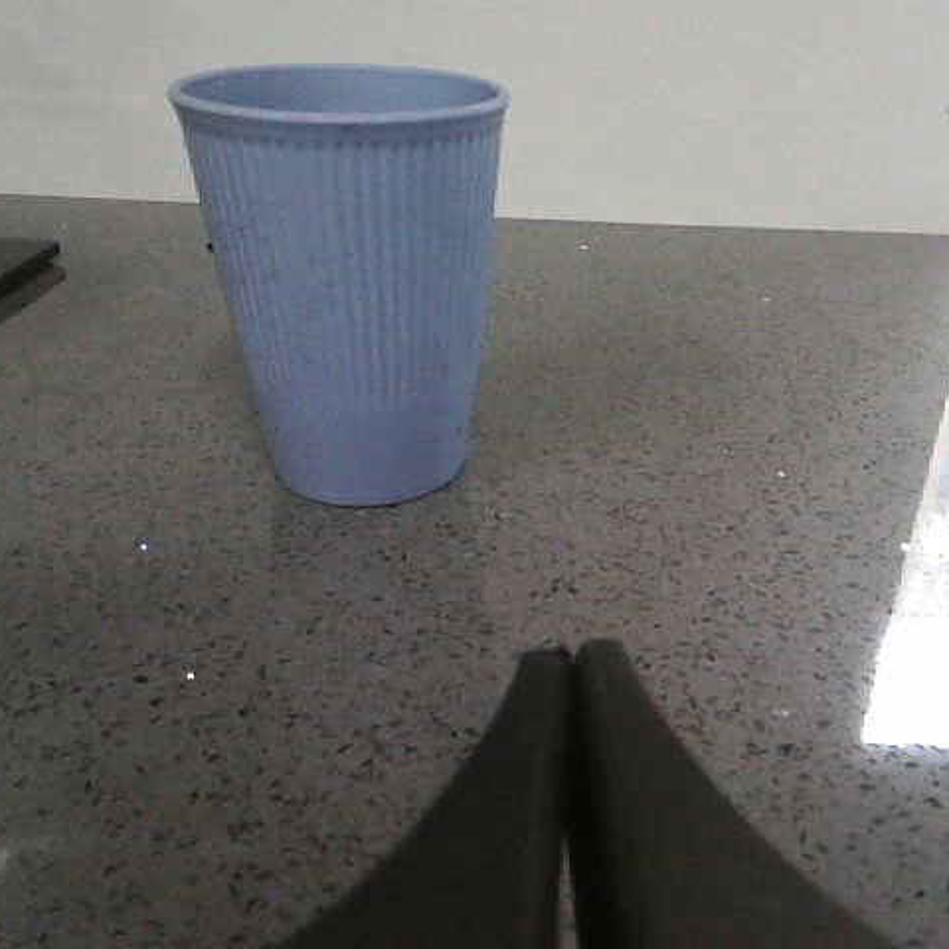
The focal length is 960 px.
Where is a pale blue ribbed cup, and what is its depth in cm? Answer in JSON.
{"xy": [345, 178], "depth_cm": 21.2}
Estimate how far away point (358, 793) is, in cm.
18.3
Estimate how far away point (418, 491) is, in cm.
27.3
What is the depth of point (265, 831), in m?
0.17
